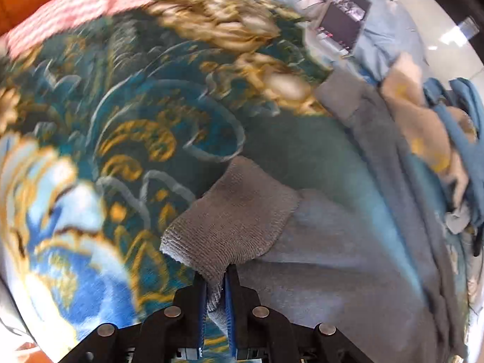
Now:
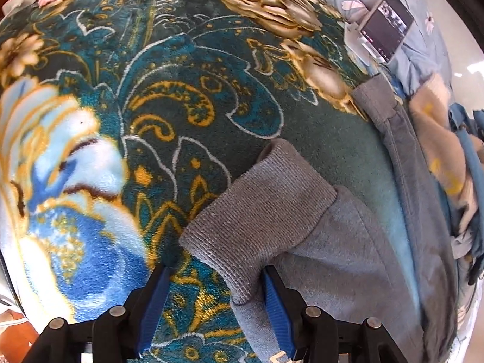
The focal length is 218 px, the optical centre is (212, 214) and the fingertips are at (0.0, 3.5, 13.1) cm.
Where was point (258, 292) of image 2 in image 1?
[222, 297]
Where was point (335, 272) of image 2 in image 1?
[313, 271]
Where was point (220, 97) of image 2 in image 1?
[180, 127]
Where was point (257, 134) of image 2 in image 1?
[218, 156]
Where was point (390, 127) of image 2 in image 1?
[358, 119]
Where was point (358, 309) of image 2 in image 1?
[346, 302]
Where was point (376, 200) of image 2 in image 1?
[352, 194]
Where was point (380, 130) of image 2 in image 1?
[347, 124]
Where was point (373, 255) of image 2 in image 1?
[352, 250]
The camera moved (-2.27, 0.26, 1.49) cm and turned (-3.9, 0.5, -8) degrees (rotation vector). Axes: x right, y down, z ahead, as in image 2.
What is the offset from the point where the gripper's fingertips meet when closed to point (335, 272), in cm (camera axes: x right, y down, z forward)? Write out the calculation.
Match in image 1: (313, 271)
Lens distortion: too large to triangulate
Depth by eye ≈ 14.2 cm
Right of the camera ≈ 9.3 cm
Down from the camera ≈ 4.4 cm
Offset = (right, down, depth) − fingertips = (9.3, 4.4, 14.2) − (0.0, 3.5, 13.1) = (9.3, 0.9, 1.1) cm
Would closing now pinch that exact spot? no
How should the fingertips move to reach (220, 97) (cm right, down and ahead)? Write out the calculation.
Match in image 1: (180, 127)
Lens distortion: too large to triangulate
Depth by eye ≈ 14.6 cm
Right of the camera ≈ 0.6 cm
Down from the camera ≈ -8.8 cm
Offset = (right, down, depth) − fingertips = (0.6, -8.8, 14.6) − (0.0, 3.5, 13.1) = (0.6, -12.3, 1.5) cm
Would closing now pinch that exact spot? no
